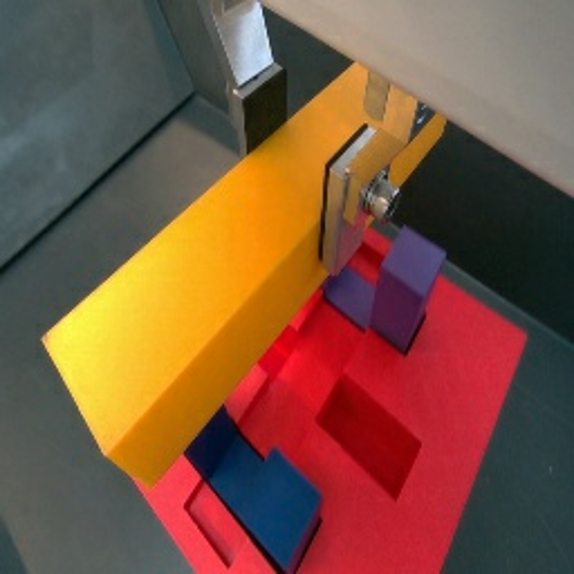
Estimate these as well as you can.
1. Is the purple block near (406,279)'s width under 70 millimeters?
yes
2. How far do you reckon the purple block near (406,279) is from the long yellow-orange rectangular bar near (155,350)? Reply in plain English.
My estimate is 163 millimeters.
